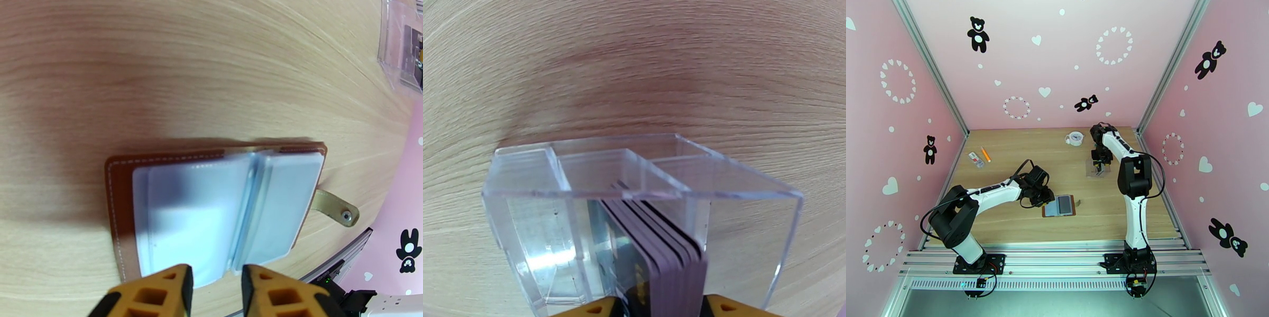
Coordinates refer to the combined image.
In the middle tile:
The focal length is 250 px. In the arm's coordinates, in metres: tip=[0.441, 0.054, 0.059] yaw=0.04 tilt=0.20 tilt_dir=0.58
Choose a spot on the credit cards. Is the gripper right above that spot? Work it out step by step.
Credit cards: pixel (668, 257)
Going straight down, the gripper lands at: (663, 306)
Gap right in the picture: about -0.002 m
Gap up in the picture: about 0.036 m
Picture right, in the arm's axes = (cos(yaw), sin(yaw)) = (cos(0.04), sin(0.04)) = (0.999, 0.040)
Picture up, in the arm's axes = (-sin(yaw), cos(yaw)) = (-0.040, 0.999)
Move = gap right * picture right + gap up * picture up = -0.002 * (0.999, 0.040) + 0.036 * (-0.040, 0.999) = (-0.003, 0.036) m
Target = tip + move = (0.441, 0.054) + (-0.003, 0.036) = (0.438, 0.090) m
Distance to move = sqrt((-0.003)^2 + 0.036^2) = 0.036 m
Lined up (within 0.02 m)? 0.036 >= 0.02, so no
